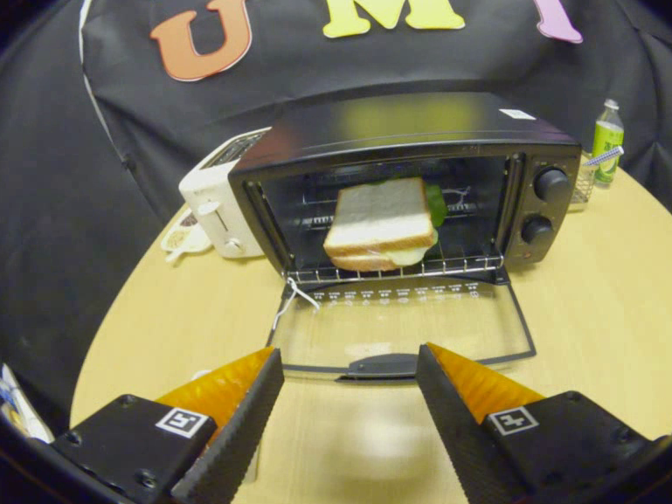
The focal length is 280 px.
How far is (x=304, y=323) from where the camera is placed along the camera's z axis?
1.065 ft

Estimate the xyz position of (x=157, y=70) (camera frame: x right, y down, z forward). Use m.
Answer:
(-0.522, -0.577, 0.494)

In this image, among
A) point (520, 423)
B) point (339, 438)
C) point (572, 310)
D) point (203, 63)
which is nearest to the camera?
point (520, 423)

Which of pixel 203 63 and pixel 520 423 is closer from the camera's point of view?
pixel 520 423

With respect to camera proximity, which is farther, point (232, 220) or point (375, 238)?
point (232, 220)

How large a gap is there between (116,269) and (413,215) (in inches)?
38.58

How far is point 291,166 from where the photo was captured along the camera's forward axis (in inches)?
9.30

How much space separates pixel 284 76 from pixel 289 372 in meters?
0.69

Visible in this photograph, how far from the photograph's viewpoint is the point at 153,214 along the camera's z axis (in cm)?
81.2

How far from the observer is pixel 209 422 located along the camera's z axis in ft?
0.23

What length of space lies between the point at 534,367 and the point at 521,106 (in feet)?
2.38

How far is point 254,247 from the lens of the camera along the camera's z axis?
1.371ft

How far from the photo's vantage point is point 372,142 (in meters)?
0.22

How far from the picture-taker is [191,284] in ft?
1.40

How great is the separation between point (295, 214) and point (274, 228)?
0.241 ft

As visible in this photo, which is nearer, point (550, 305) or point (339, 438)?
point (339, 438)

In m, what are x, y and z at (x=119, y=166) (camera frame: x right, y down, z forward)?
(-0.699, -0.300, 0.650)

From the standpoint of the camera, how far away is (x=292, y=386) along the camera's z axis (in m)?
0.26

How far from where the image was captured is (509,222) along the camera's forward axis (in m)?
0.25

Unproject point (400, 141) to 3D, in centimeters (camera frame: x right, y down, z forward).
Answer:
(5.3, -10.6, 21.5)

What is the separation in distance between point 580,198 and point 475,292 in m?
0.31

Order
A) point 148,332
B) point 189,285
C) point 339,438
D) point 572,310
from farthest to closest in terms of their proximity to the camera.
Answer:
point 189,285 > point 148,332 > point 572,310 > point 339,438

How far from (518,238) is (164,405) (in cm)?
32.8
